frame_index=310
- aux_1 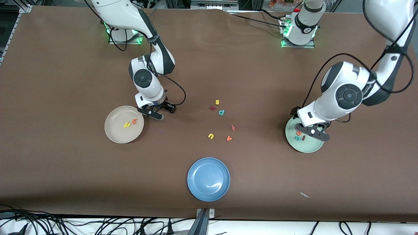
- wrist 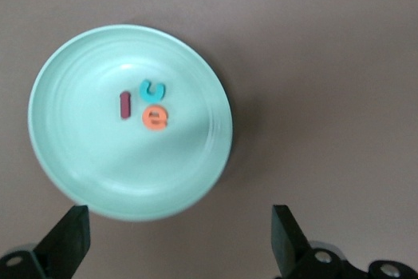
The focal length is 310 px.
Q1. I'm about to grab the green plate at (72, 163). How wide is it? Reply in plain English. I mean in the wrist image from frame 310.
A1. It's about 19.6 cm across.

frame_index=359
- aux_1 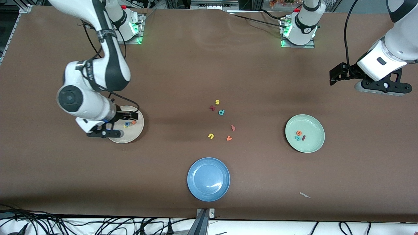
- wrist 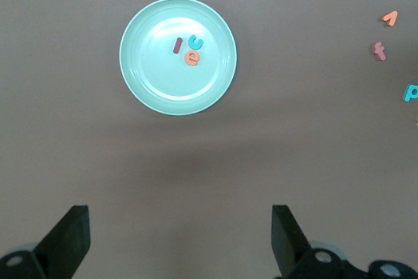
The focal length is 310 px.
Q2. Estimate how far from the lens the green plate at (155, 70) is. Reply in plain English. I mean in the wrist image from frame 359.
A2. It's roughly 54.0 cm from the lens.

